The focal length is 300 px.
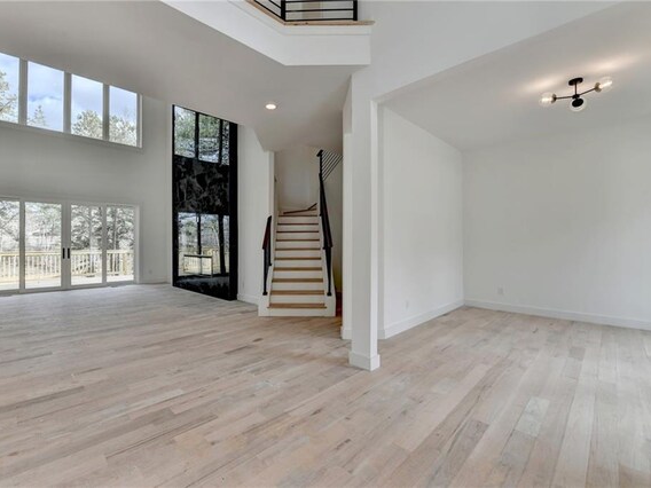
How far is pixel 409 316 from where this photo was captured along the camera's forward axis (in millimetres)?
4286

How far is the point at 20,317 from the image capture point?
4.52 meters

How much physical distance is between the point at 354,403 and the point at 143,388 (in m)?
1.70

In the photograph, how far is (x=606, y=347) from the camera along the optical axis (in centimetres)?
359

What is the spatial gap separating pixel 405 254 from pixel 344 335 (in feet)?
4.61

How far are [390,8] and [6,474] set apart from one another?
4233 mm

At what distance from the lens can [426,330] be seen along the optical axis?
4148 millimetres

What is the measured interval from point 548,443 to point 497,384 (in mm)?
751

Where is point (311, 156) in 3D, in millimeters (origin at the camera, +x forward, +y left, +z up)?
(8443, 423, 2451)

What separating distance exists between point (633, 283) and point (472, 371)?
130 inches

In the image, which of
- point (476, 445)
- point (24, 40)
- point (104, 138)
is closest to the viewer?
point (476, 445)

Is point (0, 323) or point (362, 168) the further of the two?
point (0, 323)

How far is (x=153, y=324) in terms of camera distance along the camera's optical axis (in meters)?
4.26

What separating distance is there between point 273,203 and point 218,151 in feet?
7.35

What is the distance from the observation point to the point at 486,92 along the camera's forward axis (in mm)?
3375

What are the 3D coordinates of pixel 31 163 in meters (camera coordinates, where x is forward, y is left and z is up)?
(6.73, 6.91, 1.90)

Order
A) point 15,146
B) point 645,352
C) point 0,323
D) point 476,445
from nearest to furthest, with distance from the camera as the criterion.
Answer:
point 476,445
point 645,352
point 0,323
point 15,146

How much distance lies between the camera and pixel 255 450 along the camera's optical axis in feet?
5.61

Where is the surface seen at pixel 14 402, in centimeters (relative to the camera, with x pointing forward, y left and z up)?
(214, 233, -119)

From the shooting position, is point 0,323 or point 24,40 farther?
point 0,323

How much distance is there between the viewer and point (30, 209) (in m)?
6.77

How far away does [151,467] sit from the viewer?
5.09ft

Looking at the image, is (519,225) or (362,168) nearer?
(362,168)
